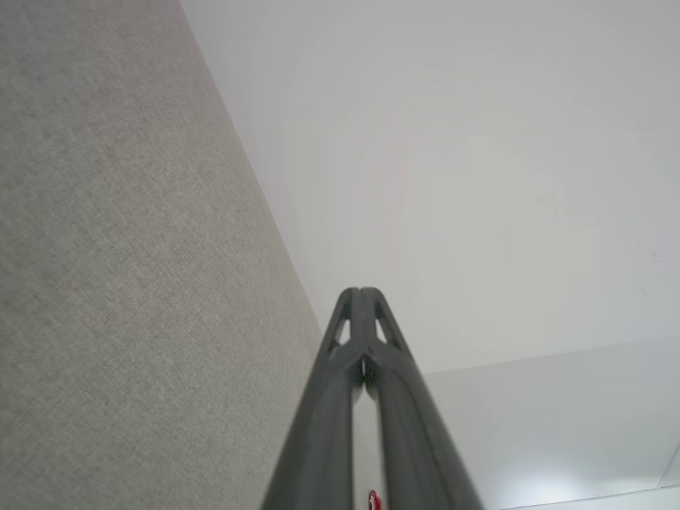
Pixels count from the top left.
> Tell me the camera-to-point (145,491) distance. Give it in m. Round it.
about 0.18m
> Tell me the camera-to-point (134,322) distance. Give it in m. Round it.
about 0.19m
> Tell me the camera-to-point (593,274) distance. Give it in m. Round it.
about 0.58m
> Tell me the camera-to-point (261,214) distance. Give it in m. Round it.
about 0.40m
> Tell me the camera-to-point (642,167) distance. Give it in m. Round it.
about 0.45m
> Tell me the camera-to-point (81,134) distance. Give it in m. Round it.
about 0.18m
